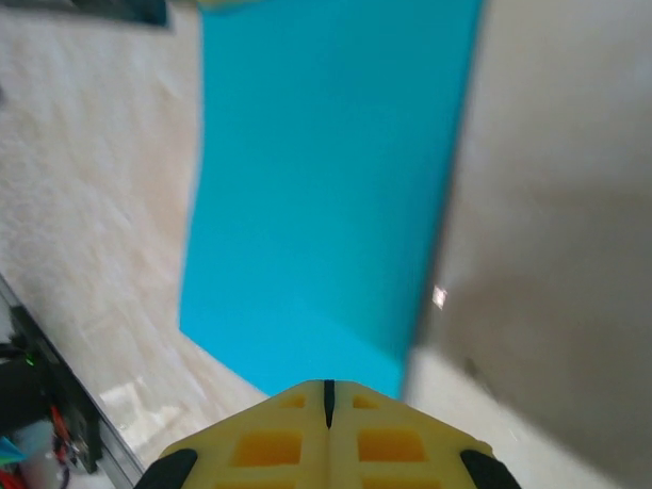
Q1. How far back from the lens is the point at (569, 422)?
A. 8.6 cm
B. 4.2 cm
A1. A

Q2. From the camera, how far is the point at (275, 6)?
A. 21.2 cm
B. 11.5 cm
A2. B

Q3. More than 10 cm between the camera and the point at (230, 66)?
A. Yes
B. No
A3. A

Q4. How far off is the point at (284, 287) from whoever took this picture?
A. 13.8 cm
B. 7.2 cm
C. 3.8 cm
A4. A

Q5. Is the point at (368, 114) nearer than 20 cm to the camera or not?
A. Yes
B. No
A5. A

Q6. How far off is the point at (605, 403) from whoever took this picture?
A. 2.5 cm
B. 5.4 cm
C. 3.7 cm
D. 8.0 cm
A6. D

